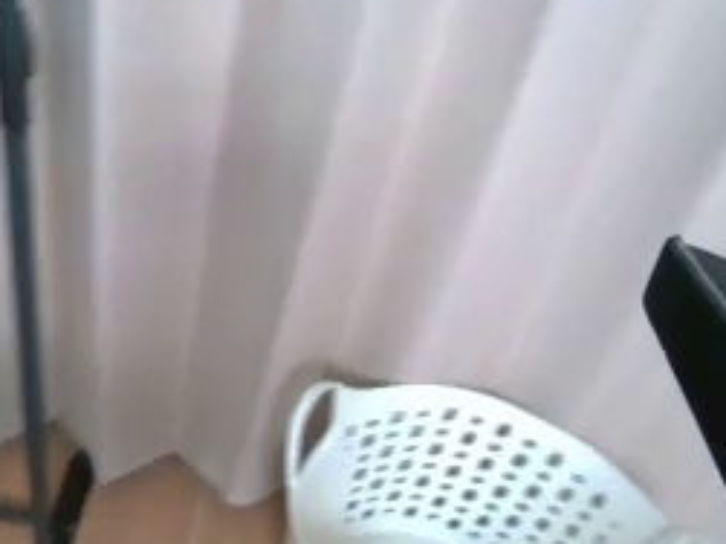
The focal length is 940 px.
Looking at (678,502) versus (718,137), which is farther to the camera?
(678,502)

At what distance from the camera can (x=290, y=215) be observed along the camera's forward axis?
3.082 feet

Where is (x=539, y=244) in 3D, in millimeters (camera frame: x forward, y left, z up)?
(941, -169, 25)

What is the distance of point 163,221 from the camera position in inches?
40.51

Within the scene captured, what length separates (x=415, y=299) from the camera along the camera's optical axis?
1.02 metres

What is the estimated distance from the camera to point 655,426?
107.1 centimetres

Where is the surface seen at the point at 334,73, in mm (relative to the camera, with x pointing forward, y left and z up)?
(822, 28, 171)

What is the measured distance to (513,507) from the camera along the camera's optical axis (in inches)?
46.73

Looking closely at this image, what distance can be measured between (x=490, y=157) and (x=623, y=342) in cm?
26.4

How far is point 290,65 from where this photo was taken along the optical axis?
856 millimetres

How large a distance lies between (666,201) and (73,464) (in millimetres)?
872

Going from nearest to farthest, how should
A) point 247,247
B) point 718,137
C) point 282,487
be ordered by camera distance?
point 718,137 → point 247,247 → point 282,487

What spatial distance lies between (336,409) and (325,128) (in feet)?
1.14

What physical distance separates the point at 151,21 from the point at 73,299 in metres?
0.39

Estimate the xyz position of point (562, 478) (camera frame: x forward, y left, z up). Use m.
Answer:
(1.132, -0.234, -0.248)

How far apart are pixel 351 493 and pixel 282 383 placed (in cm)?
18.4

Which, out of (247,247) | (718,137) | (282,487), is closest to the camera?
(718,137)

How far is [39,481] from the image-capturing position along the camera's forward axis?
1.00m

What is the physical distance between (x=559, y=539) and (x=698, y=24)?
644 mm

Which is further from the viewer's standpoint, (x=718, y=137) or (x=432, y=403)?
(x=432, y=403)

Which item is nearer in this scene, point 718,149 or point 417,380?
point 718,149

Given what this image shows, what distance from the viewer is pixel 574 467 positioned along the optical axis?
3.660ft

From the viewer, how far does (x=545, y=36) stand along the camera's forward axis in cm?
77.7
